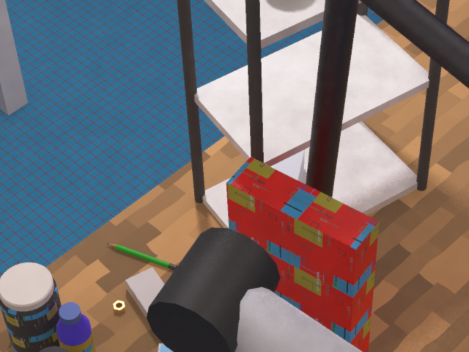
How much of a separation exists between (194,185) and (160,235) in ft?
0.320

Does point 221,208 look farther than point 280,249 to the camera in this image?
Yes

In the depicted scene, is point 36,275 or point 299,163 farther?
point 299,163

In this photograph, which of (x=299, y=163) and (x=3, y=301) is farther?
(x=299, y=163)

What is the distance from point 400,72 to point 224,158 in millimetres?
370

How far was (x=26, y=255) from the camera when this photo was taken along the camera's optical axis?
3.096 m

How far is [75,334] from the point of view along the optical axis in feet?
5.709

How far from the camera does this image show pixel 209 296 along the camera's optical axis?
1.342 m

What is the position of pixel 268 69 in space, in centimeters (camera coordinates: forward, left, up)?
(186.7, -5.1, 16.0)

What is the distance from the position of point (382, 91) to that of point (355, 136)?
264mm

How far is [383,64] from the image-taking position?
6.118 feet

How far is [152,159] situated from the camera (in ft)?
10.815

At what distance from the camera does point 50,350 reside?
1683mm

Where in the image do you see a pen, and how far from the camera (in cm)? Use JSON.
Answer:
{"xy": [143, 256], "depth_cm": 193.9}

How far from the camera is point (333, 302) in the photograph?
5.496ft

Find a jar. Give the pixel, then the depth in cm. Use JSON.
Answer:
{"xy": [30, 306], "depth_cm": 172.7}

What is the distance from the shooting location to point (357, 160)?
2048mm

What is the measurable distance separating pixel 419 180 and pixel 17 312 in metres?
0.680

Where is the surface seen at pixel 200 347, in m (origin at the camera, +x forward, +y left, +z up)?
(1.377, 0.038, -0.190)
